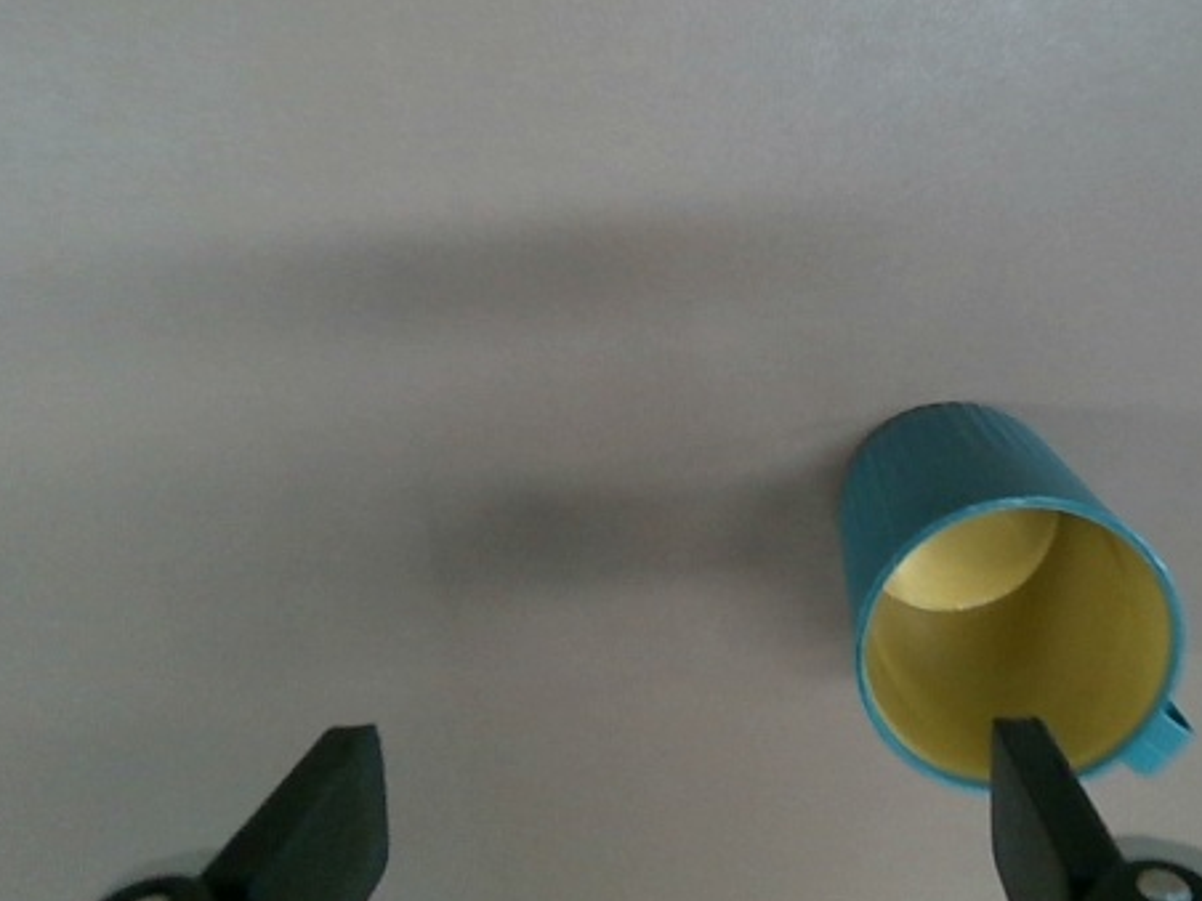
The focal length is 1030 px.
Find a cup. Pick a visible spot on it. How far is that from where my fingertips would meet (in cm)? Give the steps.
Where the fingertips would meet: pixel (688, 740), depth: about 16.4 cm
Cup: pixel (1006, 599), depth: about 33.5 cm
Ahead = object depth - fingertip depth = 33.5 - 16.4 = 17.1 cm
Right of the fingertips: about 9.2 cm
Down from the fingertips: about 1.6 cm
Straight-line distance = sqrt(ahead^2 + right^2 + down^2) = sqrt(17.1^2 + 9.2^2 + 1.6^2) = 19.5 cm
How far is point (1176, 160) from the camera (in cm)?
30.9
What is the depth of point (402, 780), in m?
0.36
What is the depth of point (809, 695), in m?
0.35
